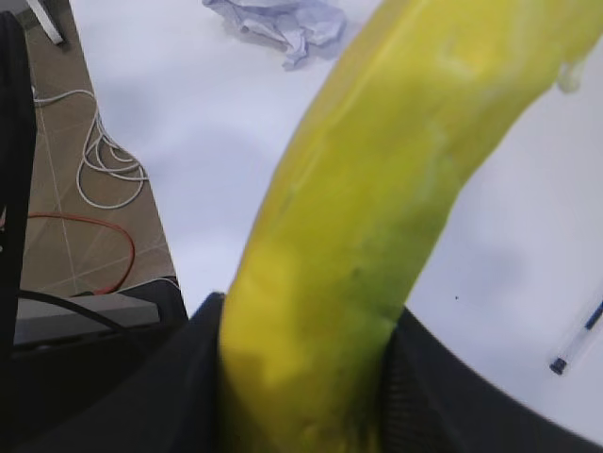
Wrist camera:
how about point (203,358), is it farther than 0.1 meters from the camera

Nope.

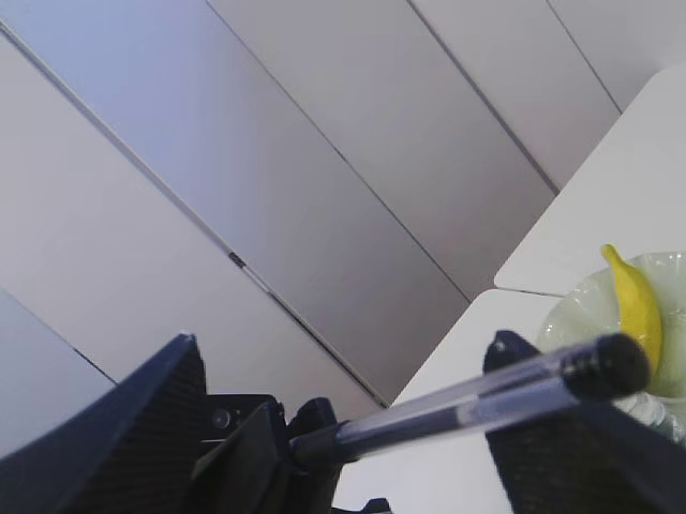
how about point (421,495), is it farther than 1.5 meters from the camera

Nope.

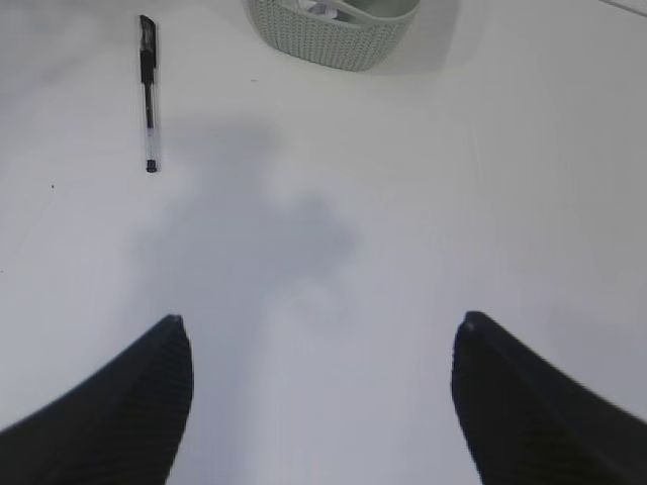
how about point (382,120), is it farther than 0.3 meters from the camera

Yep.

